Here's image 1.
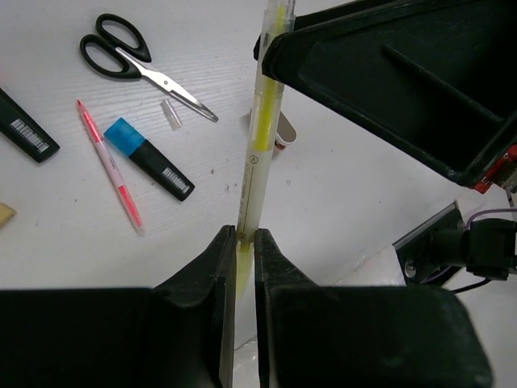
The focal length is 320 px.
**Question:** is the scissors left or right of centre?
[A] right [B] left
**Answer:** B

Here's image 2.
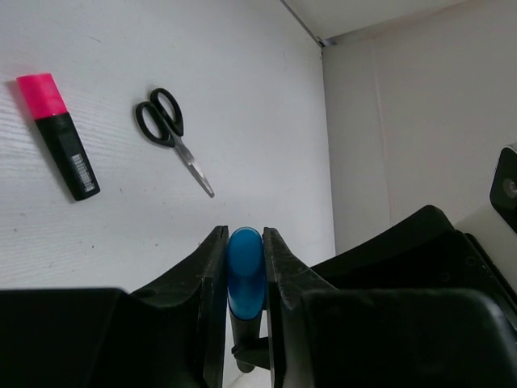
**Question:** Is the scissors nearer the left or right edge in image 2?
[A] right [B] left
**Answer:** B

